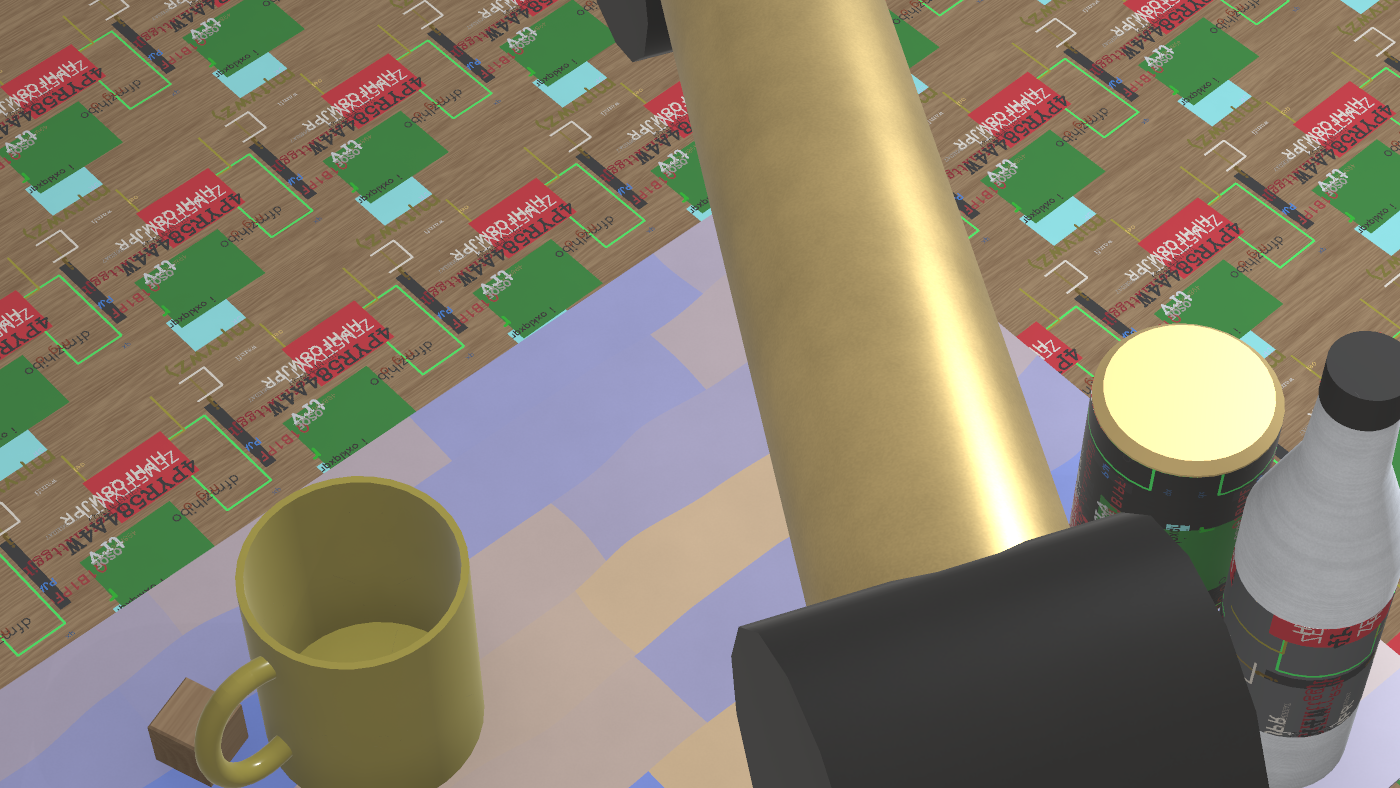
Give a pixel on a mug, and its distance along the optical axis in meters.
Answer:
(353, 605), 1.239 meters

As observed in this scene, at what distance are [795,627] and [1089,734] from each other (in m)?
0.069

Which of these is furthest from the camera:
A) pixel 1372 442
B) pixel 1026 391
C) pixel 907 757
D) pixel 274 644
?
pixel 1026 391

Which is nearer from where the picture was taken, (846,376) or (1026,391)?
(846,376)

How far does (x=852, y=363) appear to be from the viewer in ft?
2.527

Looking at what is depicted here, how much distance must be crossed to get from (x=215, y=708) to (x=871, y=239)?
1.396 feet

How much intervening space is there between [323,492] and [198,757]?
0.110m

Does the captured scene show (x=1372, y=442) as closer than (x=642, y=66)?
Yes

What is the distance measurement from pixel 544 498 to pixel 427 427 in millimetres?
63

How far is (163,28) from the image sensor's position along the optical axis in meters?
2.559

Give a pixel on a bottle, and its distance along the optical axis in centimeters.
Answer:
(1320, 564), 109.3 centimeters

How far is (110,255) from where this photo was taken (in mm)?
2410

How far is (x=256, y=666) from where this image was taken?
1.140m

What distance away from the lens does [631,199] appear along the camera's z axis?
244.5 centimetres

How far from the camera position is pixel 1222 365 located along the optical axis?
1197mm

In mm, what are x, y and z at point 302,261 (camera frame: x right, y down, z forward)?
(-309, -103, 2406)

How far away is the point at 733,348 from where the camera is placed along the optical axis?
134.2 cm

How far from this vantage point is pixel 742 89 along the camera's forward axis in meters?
0.877

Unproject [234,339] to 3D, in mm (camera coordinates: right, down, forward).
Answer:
(-355, -42, 2359)
